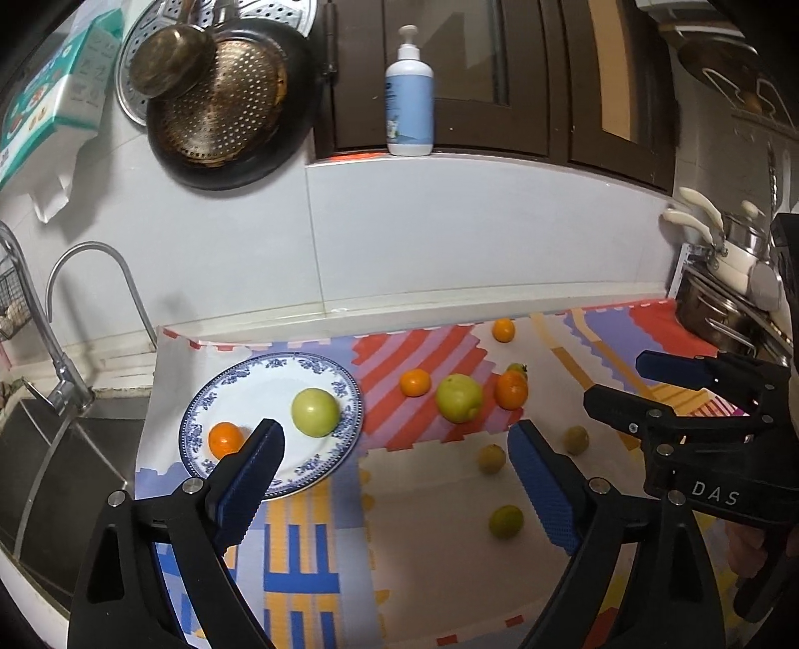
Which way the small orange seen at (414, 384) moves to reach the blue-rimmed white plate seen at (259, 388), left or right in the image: left.
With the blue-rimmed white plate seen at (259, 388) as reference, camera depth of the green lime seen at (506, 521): closer.
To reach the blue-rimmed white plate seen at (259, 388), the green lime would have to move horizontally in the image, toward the left.
